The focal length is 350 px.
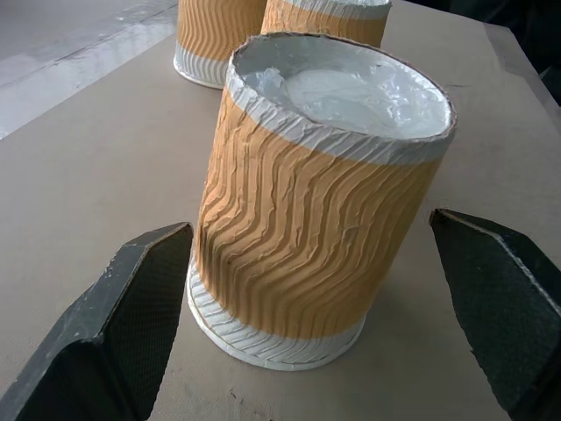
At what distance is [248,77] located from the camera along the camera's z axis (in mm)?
69

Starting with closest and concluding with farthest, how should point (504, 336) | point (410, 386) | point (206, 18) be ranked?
point (504, 336) < point (410, 386) < point (206, 18)

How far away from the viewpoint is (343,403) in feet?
0.344

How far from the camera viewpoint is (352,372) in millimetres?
113

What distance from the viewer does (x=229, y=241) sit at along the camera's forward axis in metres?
0.089

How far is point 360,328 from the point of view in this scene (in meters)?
0.122

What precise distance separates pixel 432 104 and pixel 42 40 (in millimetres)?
277

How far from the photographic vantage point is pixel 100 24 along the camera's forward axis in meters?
0.276

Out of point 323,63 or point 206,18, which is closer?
point 323,63

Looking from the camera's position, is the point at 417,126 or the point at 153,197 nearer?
the point at 417,126

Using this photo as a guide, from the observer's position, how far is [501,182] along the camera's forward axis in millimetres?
215

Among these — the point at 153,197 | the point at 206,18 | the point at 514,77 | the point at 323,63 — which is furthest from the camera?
the point at 514,77

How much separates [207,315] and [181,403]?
0.026 meters

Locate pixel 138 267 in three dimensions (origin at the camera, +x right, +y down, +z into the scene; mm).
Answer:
(-28, 11, 67)

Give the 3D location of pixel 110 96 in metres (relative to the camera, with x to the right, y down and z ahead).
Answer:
(-0.102, -0.069, 0.206)

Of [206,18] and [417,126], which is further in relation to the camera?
[206,18]

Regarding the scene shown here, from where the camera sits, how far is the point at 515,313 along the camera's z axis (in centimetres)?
6.6

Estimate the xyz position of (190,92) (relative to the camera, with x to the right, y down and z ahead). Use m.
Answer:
(-0.059, -0.078, 0.226)

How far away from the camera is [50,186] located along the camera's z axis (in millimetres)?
147

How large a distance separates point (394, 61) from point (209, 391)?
0.110 m

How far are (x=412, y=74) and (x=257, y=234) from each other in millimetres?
62

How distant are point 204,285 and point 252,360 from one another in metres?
0.028

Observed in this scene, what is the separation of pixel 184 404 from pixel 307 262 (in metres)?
0.056
